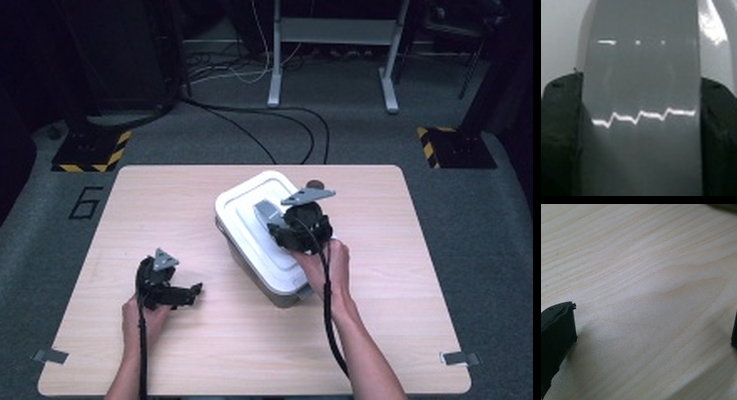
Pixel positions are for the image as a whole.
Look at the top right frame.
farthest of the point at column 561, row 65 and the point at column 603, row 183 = The point at column 561, row 65.
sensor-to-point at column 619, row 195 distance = 7.8 cm.
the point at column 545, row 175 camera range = 7.0 cm.
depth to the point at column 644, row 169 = 7.9 cm.
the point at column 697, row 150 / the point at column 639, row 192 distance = 1.3 cm.
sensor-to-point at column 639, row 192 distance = 7.8 cm.
